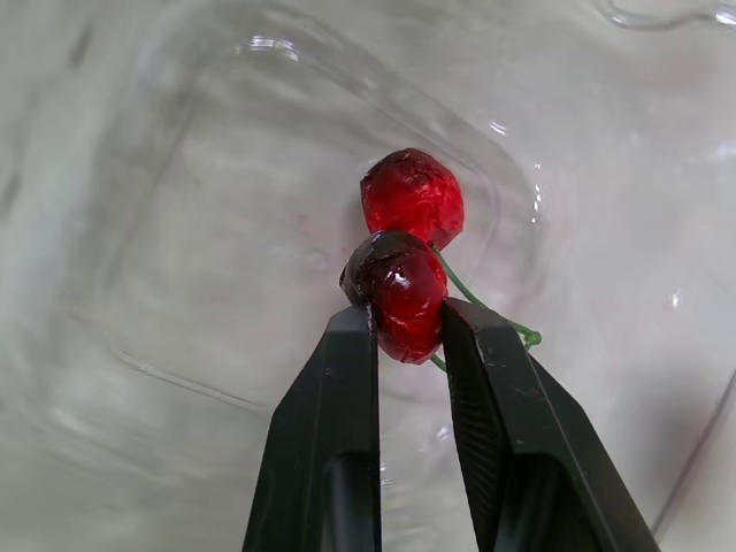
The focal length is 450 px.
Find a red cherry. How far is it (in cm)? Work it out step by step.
Position in the image: (409, 194)
Opposite edges: (361, 183), (463, 207)
Size in the image = √((463 − 361)² + (207 − 183)²) = 105 px
Physical size ≈ 2.9 cm
Distance = focal length × physical size / size in the image = 450 × 2.9 / 105 = 12.4 cm
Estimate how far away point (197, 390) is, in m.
0.144
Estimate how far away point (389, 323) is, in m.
0.093
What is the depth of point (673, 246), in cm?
17.8
